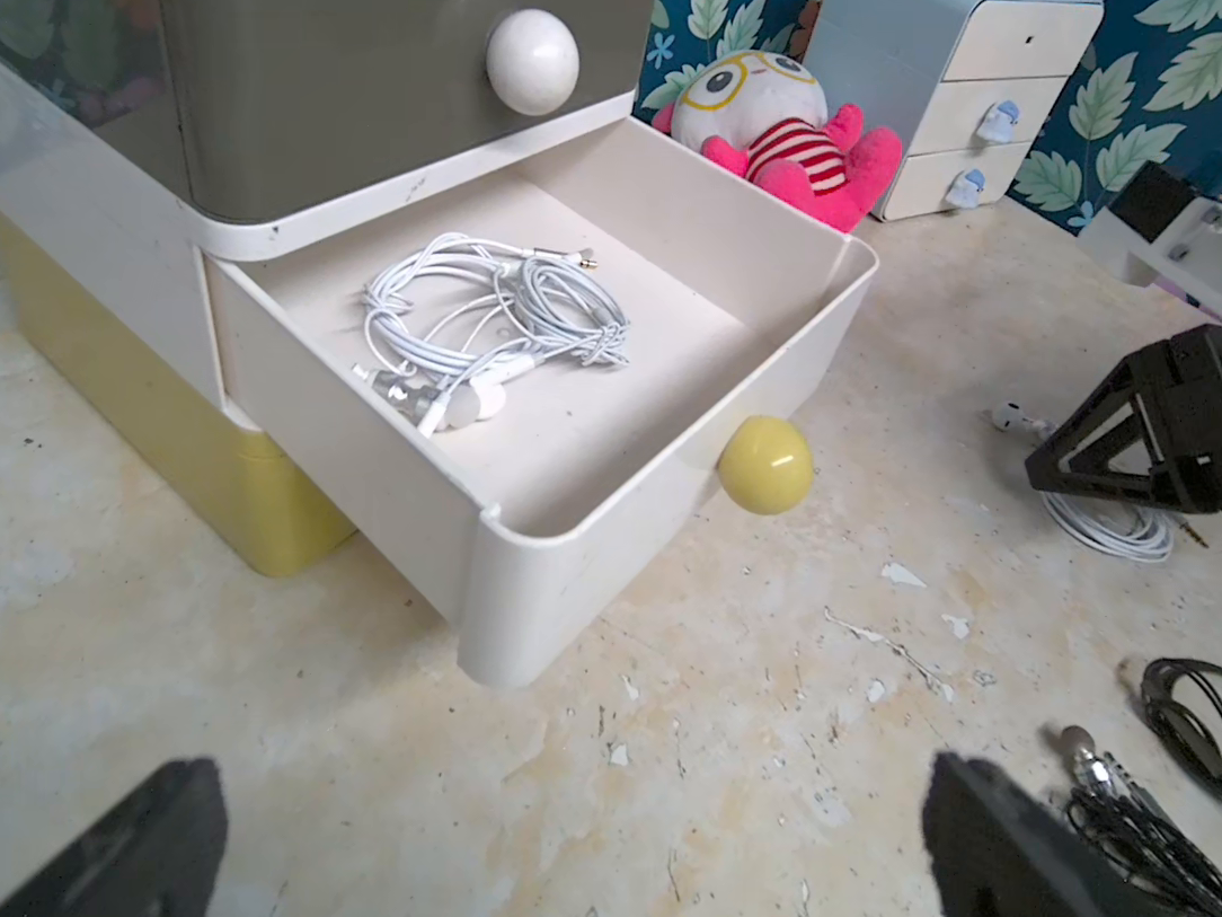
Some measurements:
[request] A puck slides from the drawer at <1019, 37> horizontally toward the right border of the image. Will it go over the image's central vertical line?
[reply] No.
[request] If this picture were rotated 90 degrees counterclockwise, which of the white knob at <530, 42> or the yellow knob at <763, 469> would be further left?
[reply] The white knob.
